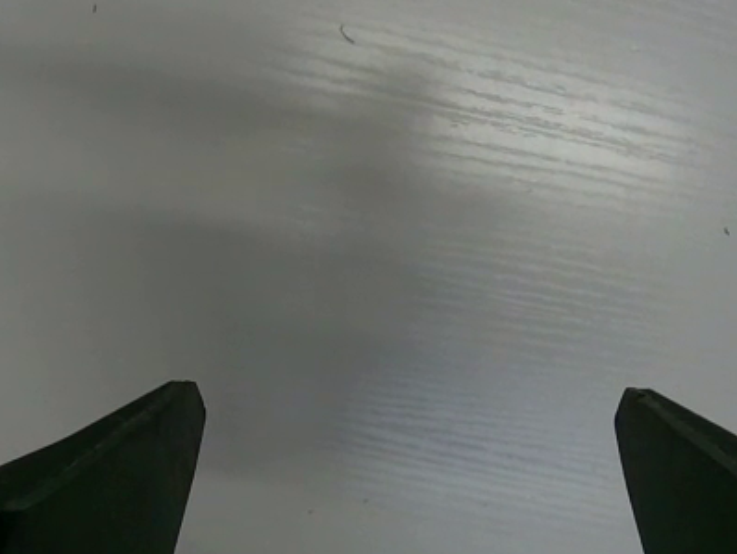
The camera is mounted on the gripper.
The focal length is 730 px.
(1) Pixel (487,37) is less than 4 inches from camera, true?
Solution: No
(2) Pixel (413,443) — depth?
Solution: About 9.8 inches.
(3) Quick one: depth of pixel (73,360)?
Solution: Around 9.6 inches.
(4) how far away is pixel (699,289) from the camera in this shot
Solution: It's roughly 9.2 inches from the lens.
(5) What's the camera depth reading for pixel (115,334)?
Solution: Close to 9.6 inches.
